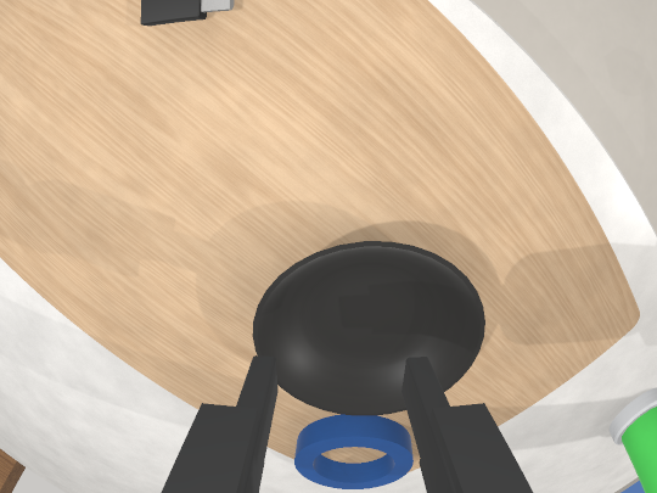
Prompt: Depth to the surface at 155,314, please.
Response: 246 millimeters

Prompt: Out of the bowl at 368,325 and the surface at 414,99, which is closer in?
Response: the surface at 414,99

Prompt: Is the surface at 263,118 less than 80 millimeters out from the lens?
Response: no

Prompt: Judging by depth only, is the surface at 475,104 nearer to the viewer than the surface at 507,246?
Response: yes

Prompt: Estimate the true distance between the bowl at 368,325 and the surface at 276,43.
Response: 178 millimeters

Prompt: I want to know how far the surface at 276,43 is from the camera.
Response: 160 millimeters

Prompt: how far the surface at 372,111 from the surface at 263,118
Response: 57 millimeters

